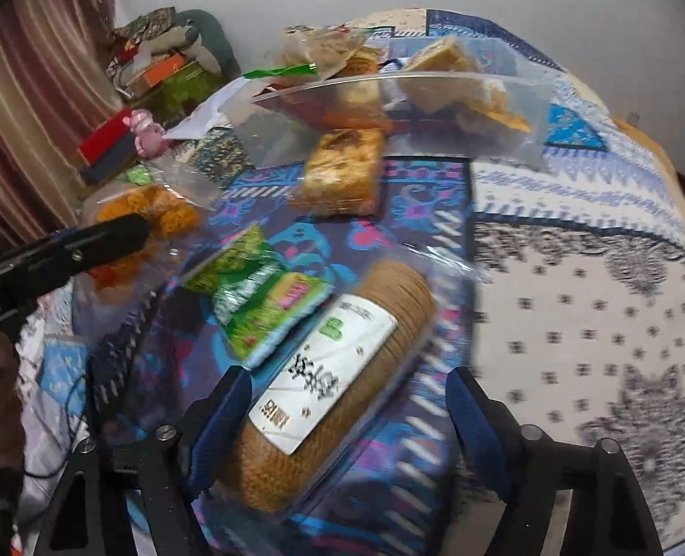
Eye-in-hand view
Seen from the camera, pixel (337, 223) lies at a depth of 18 centimeters.
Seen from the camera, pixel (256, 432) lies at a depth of 8 centimeters.
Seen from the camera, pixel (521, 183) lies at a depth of 18 centimeters.
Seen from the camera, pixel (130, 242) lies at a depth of 11 centimeters.
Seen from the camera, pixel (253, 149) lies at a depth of 24 centimeters.
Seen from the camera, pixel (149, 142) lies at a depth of 84 centimeters.
